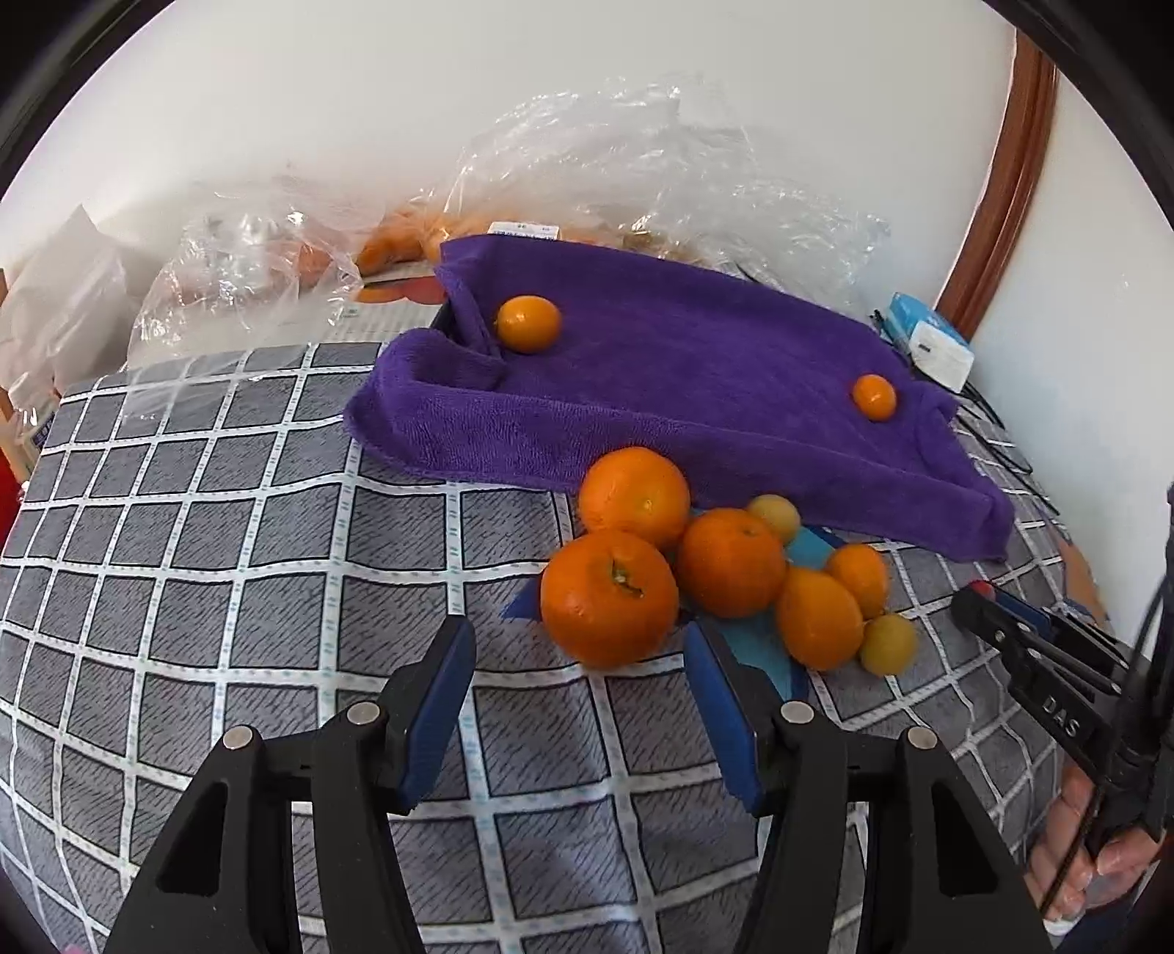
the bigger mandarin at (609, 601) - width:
3.9 cm
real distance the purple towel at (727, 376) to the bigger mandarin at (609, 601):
19.0 cm
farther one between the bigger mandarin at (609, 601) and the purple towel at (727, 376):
the purple towel
